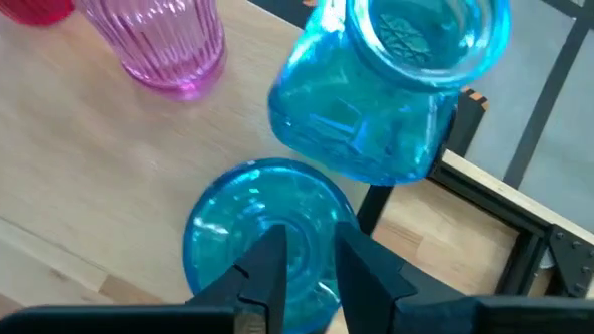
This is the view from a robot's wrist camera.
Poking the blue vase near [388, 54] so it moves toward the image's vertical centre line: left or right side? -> right
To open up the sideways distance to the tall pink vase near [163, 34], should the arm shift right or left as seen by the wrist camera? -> right
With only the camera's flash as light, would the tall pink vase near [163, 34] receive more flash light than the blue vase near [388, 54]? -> no
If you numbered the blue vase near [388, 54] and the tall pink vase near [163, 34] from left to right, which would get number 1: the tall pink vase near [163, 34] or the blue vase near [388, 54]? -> the tall pink vase
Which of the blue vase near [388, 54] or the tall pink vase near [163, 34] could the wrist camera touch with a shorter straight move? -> the blue vase
